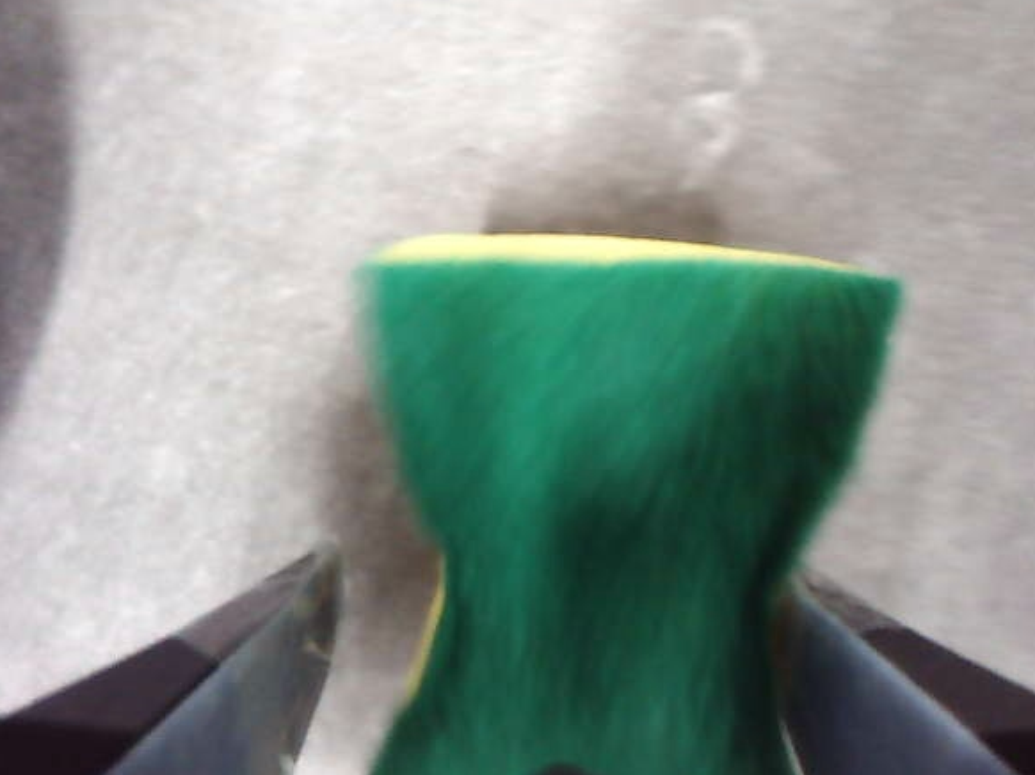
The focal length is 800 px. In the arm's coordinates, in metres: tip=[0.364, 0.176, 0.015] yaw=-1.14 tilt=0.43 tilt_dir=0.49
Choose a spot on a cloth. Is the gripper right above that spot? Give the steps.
Cloth: at (625, 521)
Spot straight below the gripper: (548, 564)
Gap right in the image ≈ 0.010 m
Gap up in the image ≈ 0.010 m
Image right, in the arm's axes = (cos(yaw), sin(yaw)) = (cos(-1.14), sin(-1.14)) = (0.418, -0.909)
Image up, in the arm's axes = (-sin(yaw), cos(yaw)) = (0.909, 0.418)
Move = gap right * image right + gap up * image up = 0.010 * (0.418, -0.909) + 0.010 * (0.909, 0.418) = (0.013, -0.005) m
New position = tip + move = (0.364, 0.176) + (0.013, -0.005) = (0.377, 0.171) m
Length of the move = sqrt(0.013^2 + (-0.005)^2) = 0.014 m
Lined up (within 0.02 m)? 0.014 < 0.02, so yes
